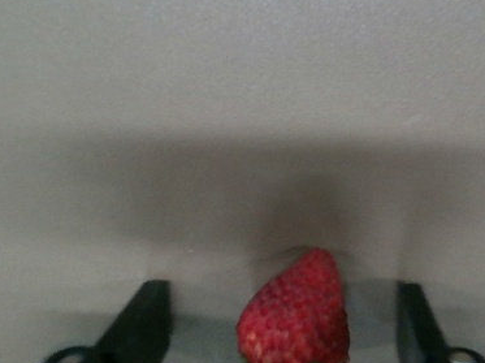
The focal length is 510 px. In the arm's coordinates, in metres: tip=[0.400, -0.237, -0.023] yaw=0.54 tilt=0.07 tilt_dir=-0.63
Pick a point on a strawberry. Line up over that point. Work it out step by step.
Strawberry: pixel (293, 335)
Spot straight below the gripper: (281, 304)
Gap right in the picture ≈ 0.005 m
Gap up in the picture ≈ 0.014 m, after correcting for the viewing angle (in raw pixels, the point is below the landing spot)
Picture right, in the arm's axes = (cos(yaw), sin(yaw)) = (cos(0.54), sin(0.54)) = (0.858, 0.514)
Picture up, in the arm's axes = (-sin(yaw), cos(yaw)) = (-0.514, 0.858)
Move = gap right × picture right + gap up × picture up = 0.005 × (0.858, 0.514) + 0.014 × (-0.514, 0.858) = (-0.003, 0.015) m
New position = tip + move = (0.400, -0.237) + (-0.003, 0.015) = (0.397, -0.222) m
Length of the move = √((-0.003)² + 0.015²) = 0.015 m
Lined up already (within 0.02 m)? 0.015 < 0.02, so yes
